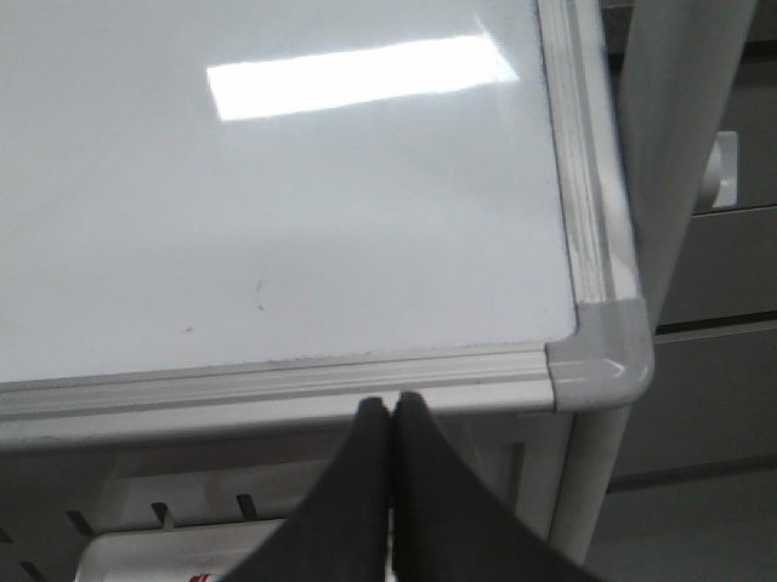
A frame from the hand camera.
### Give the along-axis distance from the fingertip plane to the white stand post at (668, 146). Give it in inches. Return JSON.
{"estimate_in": 2.7}

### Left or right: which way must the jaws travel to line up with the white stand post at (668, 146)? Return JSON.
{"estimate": "right"}

